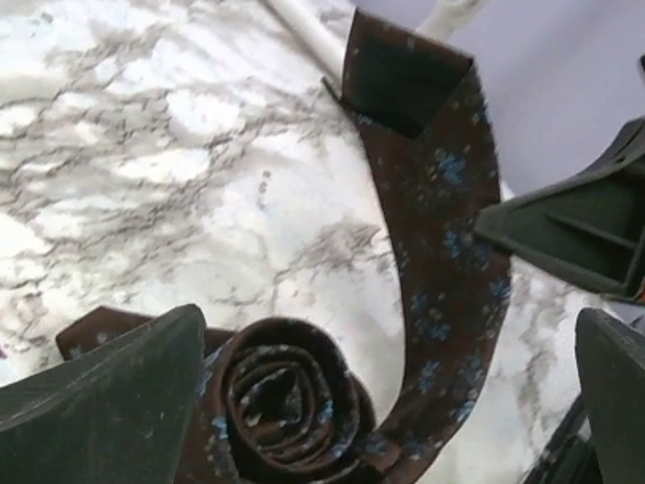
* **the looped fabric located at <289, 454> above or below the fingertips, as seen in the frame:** below
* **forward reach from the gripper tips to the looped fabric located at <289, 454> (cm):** 2
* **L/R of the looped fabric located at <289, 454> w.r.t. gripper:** left
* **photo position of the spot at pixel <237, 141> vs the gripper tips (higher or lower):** higher
